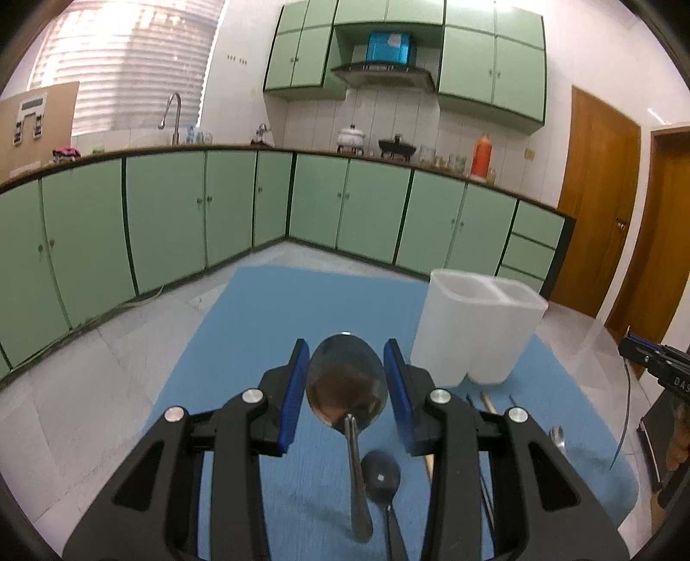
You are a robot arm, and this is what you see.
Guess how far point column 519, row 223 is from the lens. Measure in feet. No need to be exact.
5

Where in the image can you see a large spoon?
column 345, row 382

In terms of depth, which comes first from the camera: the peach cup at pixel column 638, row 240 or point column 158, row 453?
Not in the image

